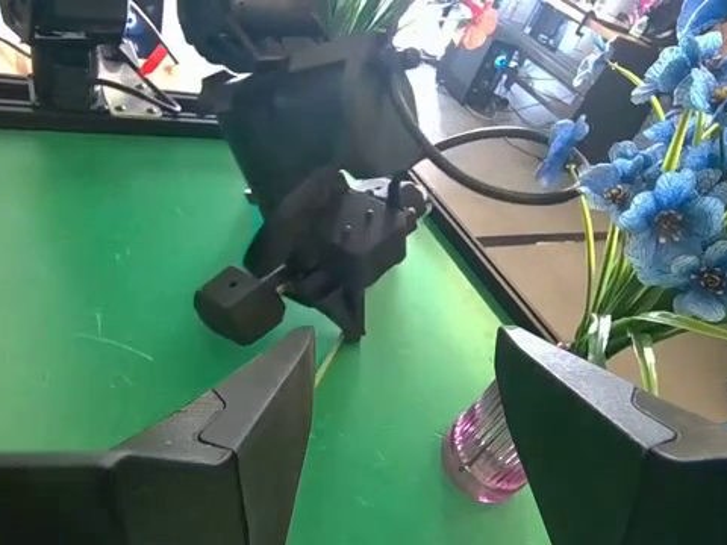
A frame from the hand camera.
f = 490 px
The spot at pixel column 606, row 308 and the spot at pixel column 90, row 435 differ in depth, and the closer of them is the spot at pixel column 606, row 308.
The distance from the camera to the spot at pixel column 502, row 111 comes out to 140.1 in.
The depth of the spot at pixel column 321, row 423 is 13.8 in.
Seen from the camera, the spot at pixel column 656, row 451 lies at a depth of 2.2 in.
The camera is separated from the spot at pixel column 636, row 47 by 110.1 in.
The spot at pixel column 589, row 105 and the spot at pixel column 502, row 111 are 27.5 in apart.
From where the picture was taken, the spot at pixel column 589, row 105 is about 118.0 in away.
